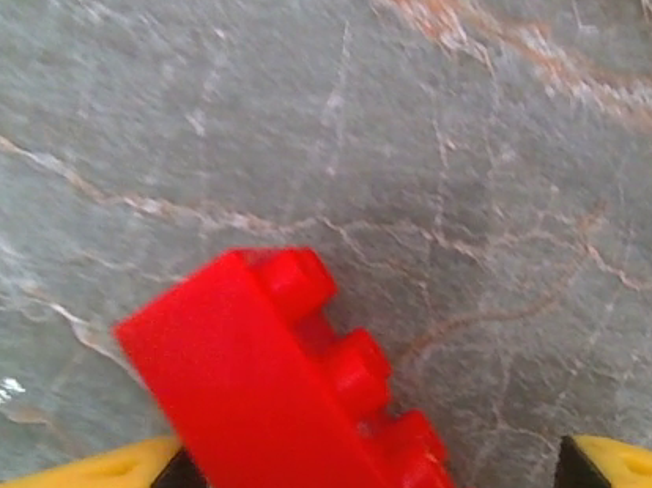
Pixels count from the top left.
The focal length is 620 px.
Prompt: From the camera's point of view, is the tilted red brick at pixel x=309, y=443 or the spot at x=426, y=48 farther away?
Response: The spot at x=426, y=48.

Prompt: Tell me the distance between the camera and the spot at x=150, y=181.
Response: Looks like 113 mm.

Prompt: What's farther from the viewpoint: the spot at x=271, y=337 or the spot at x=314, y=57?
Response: It would be the spot at x=314, y=57.

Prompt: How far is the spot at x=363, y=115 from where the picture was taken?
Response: I'd estimate 108 mm.

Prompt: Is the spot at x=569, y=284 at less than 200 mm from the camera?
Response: yes

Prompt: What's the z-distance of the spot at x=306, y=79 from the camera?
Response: Somewhere near 109 mm.

